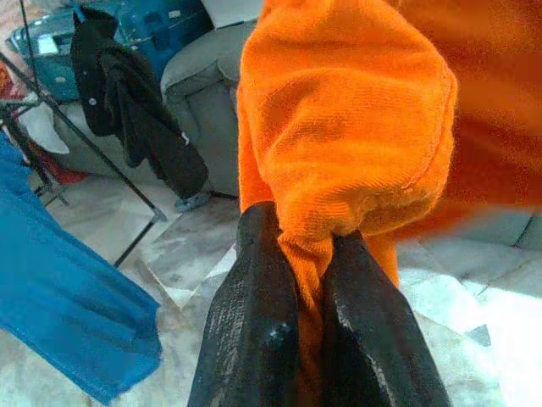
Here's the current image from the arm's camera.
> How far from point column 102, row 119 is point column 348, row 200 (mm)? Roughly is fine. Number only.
720
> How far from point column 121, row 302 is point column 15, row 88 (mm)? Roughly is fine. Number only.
884
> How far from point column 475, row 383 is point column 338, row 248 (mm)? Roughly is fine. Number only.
850
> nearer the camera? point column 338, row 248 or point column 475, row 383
point column 338, row 248
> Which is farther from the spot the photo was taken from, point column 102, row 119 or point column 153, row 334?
point column 153, row 334
